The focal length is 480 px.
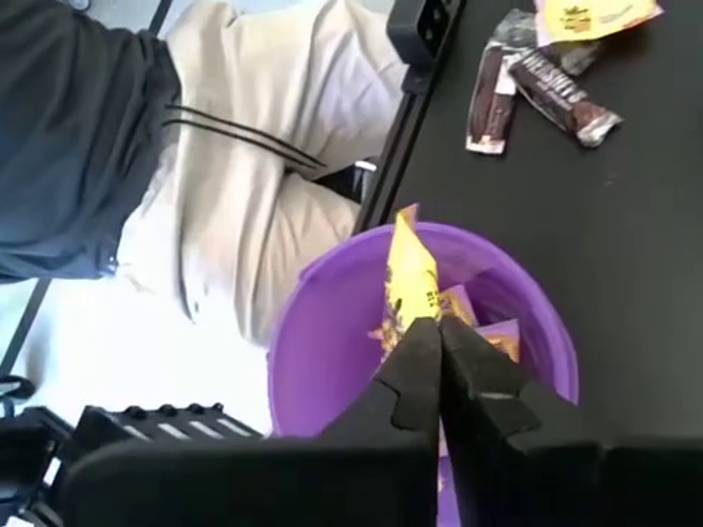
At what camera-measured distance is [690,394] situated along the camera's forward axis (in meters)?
0.255

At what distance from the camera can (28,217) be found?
21.79 inches

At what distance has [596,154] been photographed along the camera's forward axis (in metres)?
0.307

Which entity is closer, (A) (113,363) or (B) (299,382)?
(B) (299,382)

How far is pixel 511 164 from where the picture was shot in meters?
0.332

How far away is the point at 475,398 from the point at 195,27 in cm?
65.2

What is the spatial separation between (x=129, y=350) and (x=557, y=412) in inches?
66.26

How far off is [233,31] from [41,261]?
0.376 metres

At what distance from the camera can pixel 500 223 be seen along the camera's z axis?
0.327 m

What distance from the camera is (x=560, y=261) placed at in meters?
0.304

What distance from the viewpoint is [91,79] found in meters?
0.538

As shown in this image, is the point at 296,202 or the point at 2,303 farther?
the point at 2,303

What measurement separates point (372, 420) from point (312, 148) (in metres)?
0.609

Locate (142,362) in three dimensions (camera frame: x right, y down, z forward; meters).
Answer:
(-0.640, 0.306, 1.524)

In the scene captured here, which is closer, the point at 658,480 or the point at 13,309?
the point at 658,480

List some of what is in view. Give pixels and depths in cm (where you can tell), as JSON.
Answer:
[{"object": "yellow-wrapped candy", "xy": [412, 278]}, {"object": "yellow wrapper", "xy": [422, 314]}, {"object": "person", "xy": [217, 161], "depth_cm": 58.0}]

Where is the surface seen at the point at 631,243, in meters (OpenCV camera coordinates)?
(0.177, -0.012, 0.286)

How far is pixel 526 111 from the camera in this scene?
0.335m
